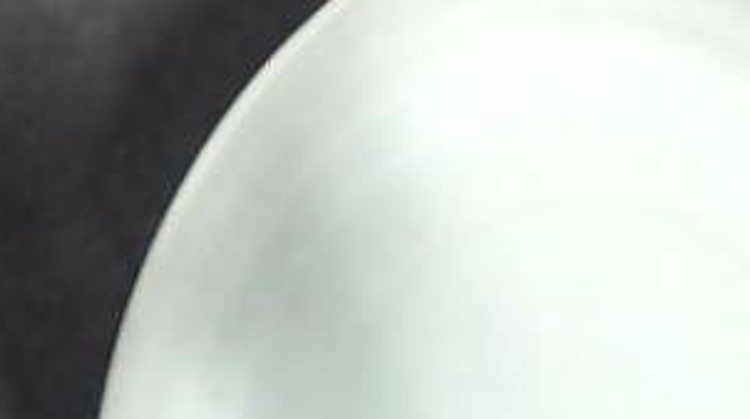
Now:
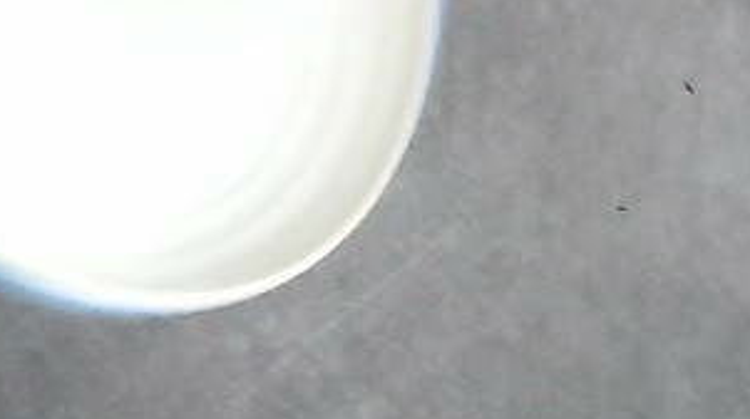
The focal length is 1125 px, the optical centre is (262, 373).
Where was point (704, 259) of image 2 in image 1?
out of view
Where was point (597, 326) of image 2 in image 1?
out of view
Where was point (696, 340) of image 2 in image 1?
out of view
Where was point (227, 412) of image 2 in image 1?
out of view
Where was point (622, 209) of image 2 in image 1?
out of view
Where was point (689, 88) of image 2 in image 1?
out of view
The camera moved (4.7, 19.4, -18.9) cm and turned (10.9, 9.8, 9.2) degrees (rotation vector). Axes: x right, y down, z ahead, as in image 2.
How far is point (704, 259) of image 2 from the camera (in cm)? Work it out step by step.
Same point in image 1: out of view, so can't triangulate
Depth ≈ 46.1 cm
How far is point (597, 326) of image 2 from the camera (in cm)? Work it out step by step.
Same point in image 1: out of view, so can't triangulate
Depth ≈ 42.7 cm
